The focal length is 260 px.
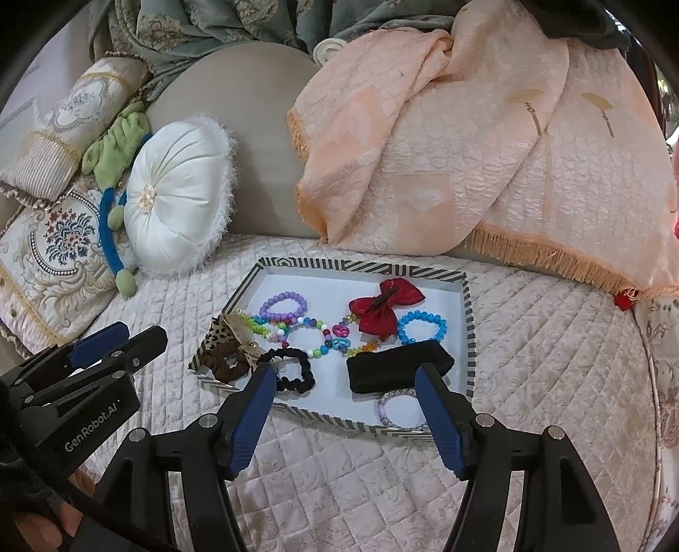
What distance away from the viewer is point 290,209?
0.531 m

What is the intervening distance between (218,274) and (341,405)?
0.368 m

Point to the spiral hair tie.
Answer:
(397, 410)

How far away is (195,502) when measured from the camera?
4.2 centimetres

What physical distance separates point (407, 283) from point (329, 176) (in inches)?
8.23

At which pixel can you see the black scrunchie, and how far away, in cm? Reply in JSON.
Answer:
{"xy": [293, 370], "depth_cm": 30.8}

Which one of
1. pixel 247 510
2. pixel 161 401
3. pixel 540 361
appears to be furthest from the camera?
pixel 161 401

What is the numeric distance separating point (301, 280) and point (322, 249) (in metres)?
0.105

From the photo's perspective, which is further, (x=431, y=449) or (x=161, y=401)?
(x=161, y=401)

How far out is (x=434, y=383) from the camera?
0.097m

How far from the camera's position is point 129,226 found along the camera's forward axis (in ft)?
1.599

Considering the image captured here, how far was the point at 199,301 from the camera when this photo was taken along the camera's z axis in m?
0.435

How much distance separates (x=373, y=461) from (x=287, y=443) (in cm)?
9.2

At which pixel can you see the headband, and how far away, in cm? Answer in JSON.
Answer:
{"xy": [395, 365], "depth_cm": 26.2}

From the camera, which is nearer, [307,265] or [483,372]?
[483,372]

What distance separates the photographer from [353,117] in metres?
0.334

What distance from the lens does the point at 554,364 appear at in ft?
0.820

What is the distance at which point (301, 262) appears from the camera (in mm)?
411

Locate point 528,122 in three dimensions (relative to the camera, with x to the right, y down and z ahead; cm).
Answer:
(26.3, -25.2, 23.2)

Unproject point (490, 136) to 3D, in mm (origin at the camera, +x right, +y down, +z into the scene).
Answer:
(211, -234, 273)

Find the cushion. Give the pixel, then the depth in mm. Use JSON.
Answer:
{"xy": [178, 204], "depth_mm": 422}
